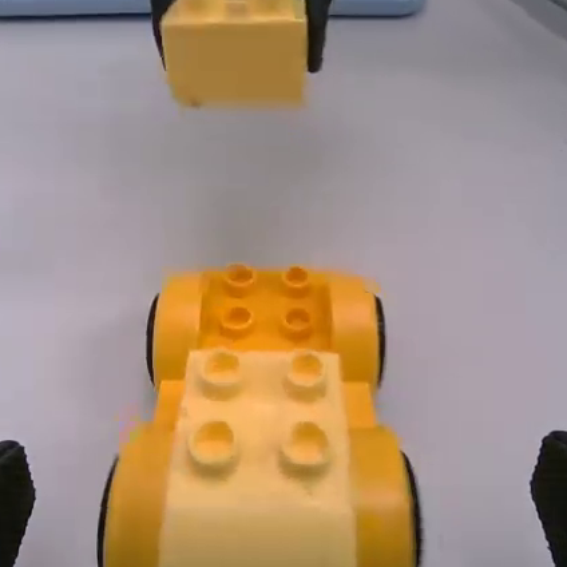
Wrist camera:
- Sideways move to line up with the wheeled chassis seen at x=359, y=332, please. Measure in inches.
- Roughly 0.7 in to the right for the wheeled chassis seen at x=359, y=332.
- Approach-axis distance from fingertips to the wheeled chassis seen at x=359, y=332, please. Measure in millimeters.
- 39 mm in the pointing direction.
